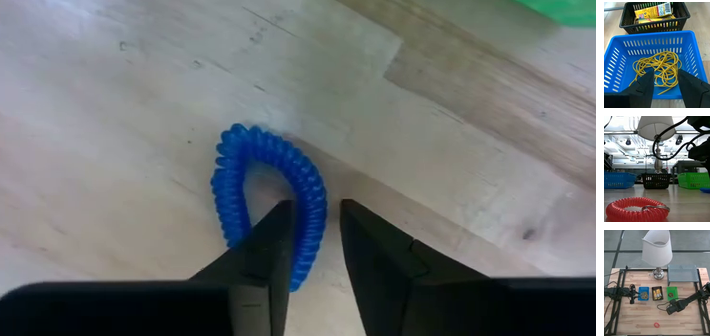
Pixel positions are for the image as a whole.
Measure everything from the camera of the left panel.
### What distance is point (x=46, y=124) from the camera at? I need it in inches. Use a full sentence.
The depth of point (x=46, y=124) is 4.3 inches.

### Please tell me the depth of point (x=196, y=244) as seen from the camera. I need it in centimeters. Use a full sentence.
Point (x=196, y=244) appears at a camera distance of 11.7 centimeters.

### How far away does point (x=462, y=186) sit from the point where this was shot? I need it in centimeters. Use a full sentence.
In this image, the depth of point (x=462, y=186) is roughly 10.8 centimeters.

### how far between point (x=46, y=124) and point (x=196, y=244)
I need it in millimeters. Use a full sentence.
The segment joining point (x=46, y=124) and point (x=196, y=244) has a length of 69 millimeters.

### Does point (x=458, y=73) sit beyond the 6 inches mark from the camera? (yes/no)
no

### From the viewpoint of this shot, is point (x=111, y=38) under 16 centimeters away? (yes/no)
yes

